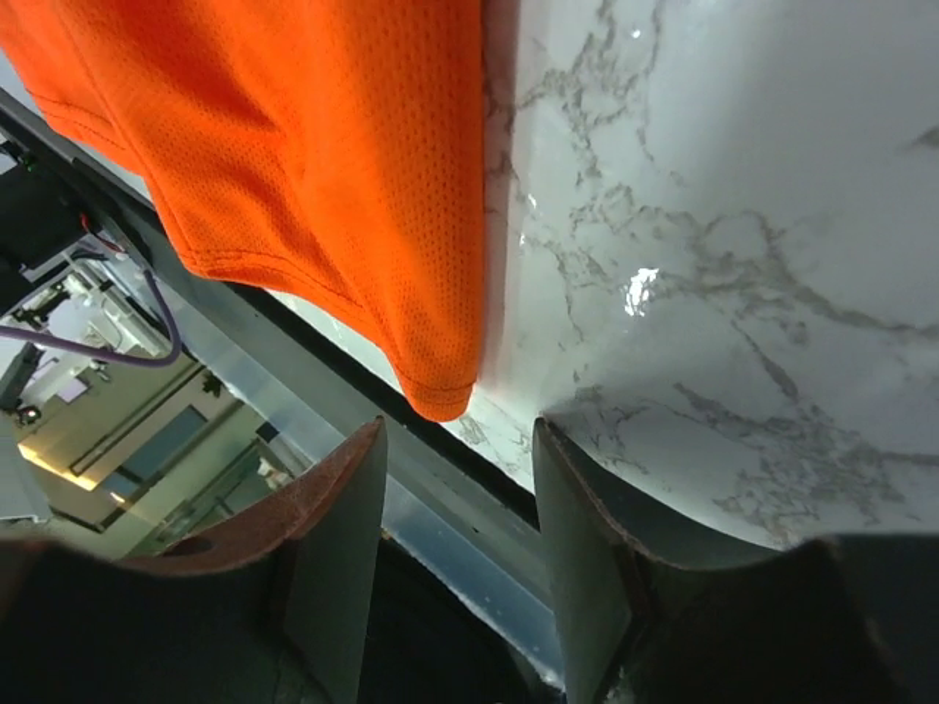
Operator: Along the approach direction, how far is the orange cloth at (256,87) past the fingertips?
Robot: Approx. 0.032 m.
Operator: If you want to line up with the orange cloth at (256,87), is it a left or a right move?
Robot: I'm going with left.
